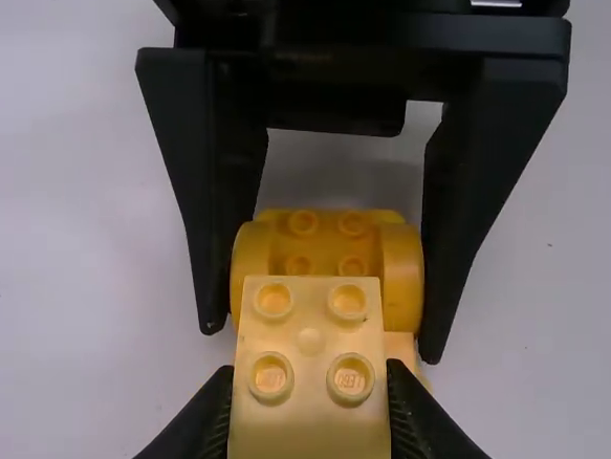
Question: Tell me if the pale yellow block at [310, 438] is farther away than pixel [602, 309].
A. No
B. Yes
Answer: A.

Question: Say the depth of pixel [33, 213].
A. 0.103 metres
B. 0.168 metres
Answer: B.

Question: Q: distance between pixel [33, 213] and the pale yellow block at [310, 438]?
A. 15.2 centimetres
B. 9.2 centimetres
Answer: A.

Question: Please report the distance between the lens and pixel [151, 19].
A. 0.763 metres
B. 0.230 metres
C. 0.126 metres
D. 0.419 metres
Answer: B.

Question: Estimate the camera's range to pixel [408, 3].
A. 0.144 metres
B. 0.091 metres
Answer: B.

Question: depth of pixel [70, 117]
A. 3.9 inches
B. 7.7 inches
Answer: B.

